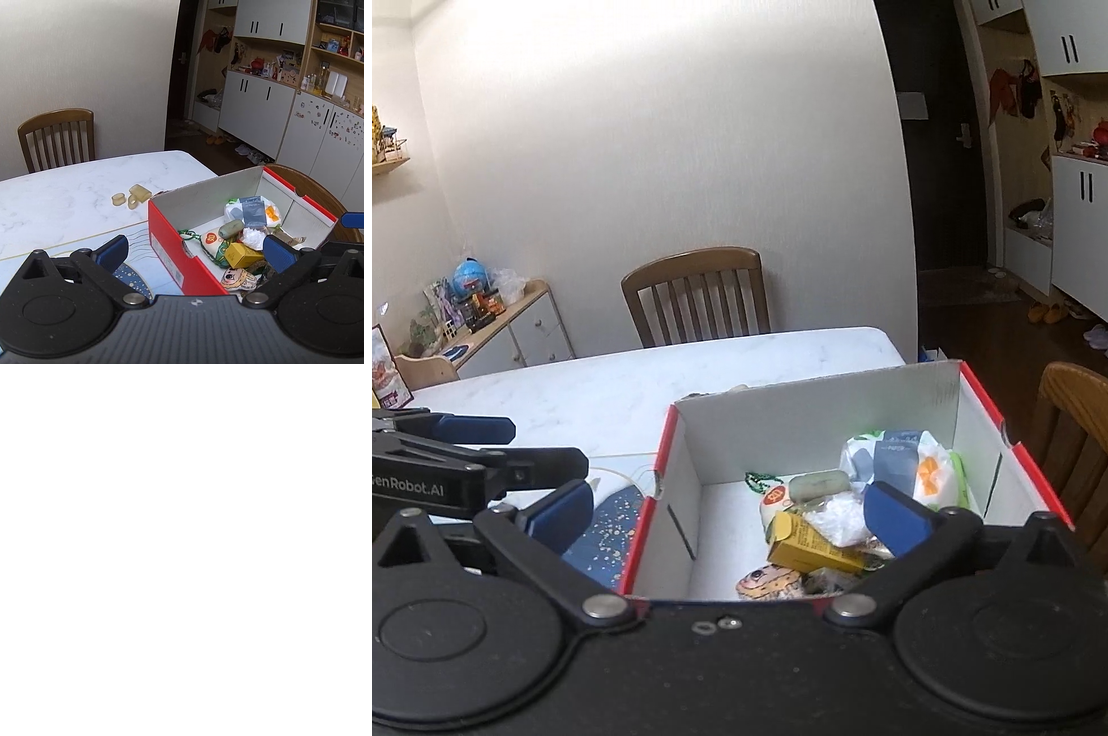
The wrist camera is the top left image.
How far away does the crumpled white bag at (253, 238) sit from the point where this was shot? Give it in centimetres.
33.0 cm

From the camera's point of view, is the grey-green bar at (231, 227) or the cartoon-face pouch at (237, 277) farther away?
The grey-green bar

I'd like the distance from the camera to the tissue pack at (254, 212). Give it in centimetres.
39.8 cm

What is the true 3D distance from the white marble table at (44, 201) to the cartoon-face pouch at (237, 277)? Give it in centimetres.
46.1 cm

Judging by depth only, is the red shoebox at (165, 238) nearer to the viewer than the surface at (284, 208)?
Yes

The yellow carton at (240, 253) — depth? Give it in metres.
0.300 m

